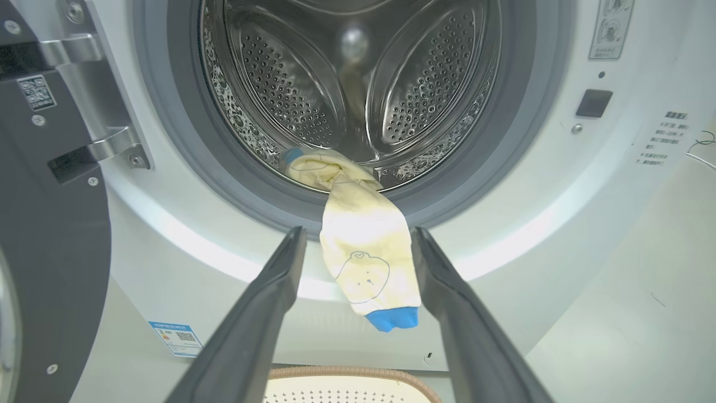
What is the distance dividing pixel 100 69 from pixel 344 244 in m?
0.253

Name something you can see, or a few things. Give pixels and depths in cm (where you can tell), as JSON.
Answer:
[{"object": "steel drum", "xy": [313, 84]}, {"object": "washing machine door", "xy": [56, 252], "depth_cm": 18.1}, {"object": "grey gasket", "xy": [189, 138], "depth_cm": 23.5}]

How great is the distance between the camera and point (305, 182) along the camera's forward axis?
37.9cm

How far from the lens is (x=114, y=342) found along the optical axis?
1.623 ft

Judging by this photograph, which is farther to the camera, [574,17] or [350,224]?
[350,224]

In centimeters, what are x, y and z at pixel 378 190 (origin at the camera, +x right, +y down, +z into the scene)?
(2.7, -0.5, 34.3)

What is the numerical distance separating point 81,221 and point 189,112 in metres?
0.117

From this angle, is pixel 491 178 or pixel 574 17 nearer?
pixel 574 17

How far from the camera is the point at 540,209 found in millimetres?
265

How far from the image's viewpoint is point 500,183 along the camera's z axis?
256 millimetres

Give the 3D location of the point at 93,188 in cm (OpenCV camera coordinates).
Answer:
(-20.8, -0.5, 20.5)

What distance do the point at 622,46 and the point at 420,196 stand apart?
197 millimetres

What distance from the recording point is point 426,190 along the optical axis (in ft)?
0.963

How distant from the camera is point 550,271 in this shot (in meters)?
0.298

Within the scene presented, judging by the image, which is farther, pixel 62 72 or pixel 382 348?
pixel 382 348

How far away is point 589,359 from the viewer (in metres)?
0.497

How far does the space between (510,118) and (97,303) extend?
0.382m

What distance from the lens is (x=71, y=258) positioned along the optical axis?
19.3 cm
